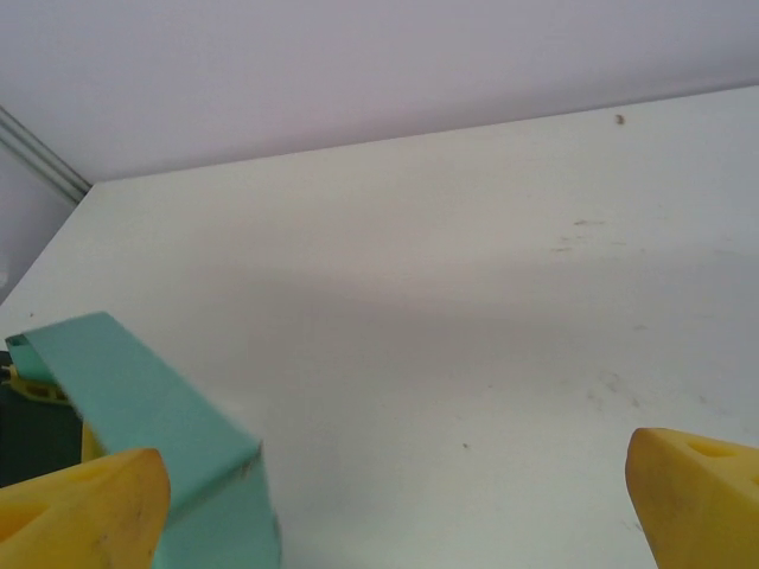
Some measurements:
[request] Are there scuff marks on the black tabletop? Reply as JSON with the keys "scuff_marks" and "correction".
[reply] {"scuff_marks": true, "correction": "The tabletop is white, not black."}
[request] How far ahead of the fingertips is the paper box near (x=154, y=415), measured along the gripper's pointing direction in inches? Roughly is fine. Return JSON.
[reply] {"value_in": 2}
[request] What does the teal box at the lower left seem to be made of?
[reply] It seems to be made of cardboard or stiff paper.
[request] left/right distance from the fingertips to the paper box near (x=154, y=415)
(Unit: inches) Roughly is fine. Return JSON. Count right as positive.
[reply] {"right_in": -3}
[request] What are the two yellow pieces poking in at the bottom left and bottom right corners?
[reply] The gripper's fingers
